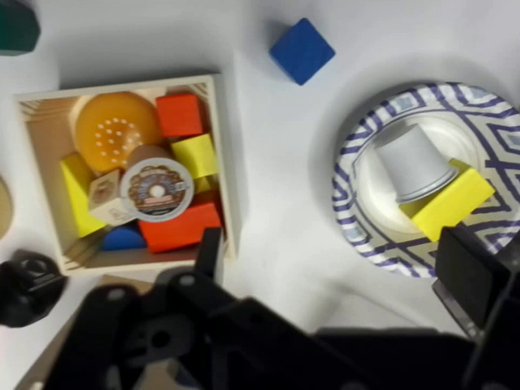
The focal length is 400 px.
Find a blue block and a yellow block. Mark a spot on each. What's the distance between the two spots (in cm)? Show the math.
Blue block: at (301, 51), depth ≈ 24.7 cm
Yellow block: at (457, 203), depth ≈ 30.2 cm
Difference in the image plane ≈ 15.7 cm
Depth difference = 30.2 - 24.7 = 5.5 cm
Distance = sqrt(difference in the image plane^2 + depth difference^2) = sqrt(15.7^2 + 5.5^2) = 16.6 cm
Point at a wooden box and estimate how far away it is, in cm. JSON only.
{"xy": [222, 162], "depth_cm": 26.8}
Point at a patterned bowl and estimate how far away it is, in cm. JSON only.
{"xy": [516, 136], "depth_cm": 28.6}
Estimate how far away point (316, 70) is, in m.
0.251
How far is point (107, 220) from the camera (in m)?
0.304
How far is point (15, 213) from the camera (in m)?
0.343
